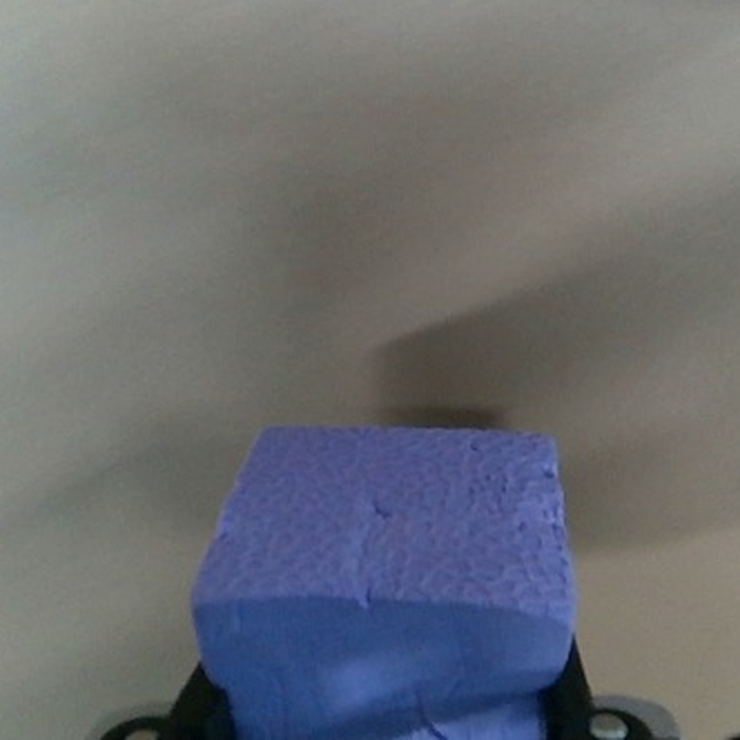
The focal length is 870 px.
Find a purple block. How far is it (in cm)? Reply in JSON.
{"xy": [386, 596], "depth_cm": 12.0}
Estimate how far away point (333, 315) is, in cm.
19.1
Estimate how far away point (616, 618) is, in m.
0.227
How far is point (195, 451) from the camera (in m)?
0.207
